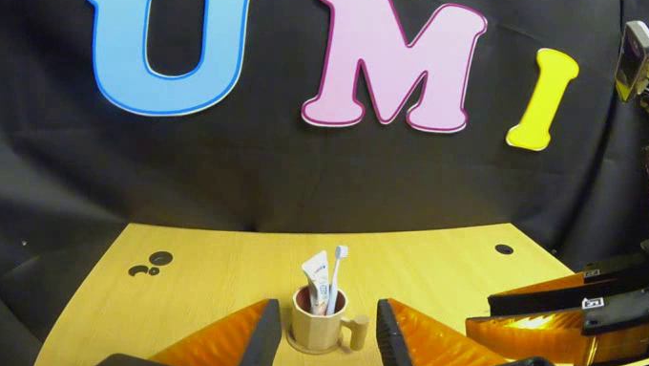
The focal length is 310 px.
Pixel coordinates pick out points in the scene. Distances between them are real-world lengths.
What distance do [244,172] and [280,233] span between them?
21.6 centimetres

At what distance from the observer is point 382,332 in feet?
0.419

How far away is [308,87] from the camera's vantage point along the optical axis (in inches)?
20.11

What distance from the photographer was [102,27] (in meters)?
0.361

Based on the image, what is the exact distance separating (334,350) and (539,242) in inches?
34.76

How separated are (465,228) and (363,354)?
21.62 inches

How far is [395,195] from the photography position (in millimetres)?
688

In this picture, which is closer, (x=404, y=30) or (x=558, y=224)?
(x=404, y=30)

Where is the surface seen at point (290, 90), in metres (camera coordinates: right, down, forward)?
(-0.060, -0.183, 0.508)

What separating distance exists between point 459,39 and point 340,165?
0.380 metres

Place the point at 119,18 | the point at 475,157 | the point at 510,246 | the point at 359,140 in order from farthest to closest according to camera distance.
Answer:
the point at 510,246, the point at 475,157, the point at 359,140, the point at 119,18

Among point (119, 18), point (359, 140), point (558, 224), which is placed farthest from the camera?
point (558, 224)

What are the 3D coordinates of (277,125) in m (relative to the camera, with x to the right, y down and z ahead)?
(-0.087, -0.119, 0.545)

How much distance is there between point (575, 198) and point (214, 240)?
1.125m

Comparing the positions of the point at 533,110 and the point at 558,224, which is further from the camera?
the point at 558,224

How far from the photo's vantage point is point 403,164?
638 mm

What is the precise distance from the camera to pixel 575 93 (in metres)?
0.579

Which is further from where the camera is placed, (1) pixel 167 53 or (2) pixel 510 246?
(2) pixel 510 246

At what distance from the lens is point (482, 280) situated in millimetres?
600

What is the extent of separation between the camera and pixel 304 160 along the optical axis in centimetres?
60.0

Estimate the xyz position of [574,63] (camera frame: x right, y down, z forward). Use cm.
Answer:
(64.2, -33.9, 53.0)

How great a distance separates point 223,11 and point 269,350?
0.512 m

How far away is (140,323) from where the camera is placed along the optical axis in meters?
0.394
